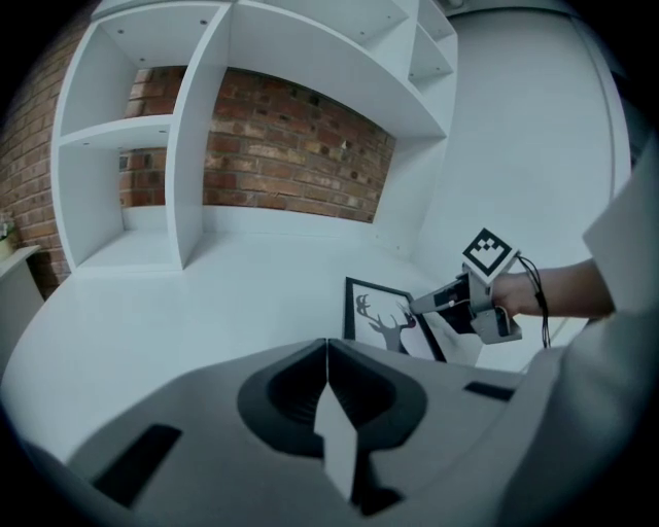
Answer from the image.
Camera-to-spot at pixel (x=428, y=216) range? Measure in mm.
About 514 millimetres.

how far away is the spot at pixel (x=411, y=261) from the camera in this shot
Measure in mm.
About 592 millimetres.

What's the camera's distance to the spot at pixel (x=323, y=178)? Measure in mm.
About 597 millimetres.

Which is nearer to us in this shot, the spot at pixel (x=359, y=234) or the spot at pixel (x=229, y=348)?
The spot at pixel (x=229, y=348).

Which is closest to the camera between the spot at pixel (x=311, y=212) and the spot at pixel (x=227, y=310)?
The spot at pixel (x=227, y=310).

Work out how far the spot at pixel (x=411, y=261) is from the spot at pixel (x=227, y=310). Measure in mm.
About 634 millimetres.

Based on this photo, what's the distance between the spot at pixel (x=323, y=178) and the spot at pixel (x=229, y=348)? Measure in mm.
About 645 millimetres.

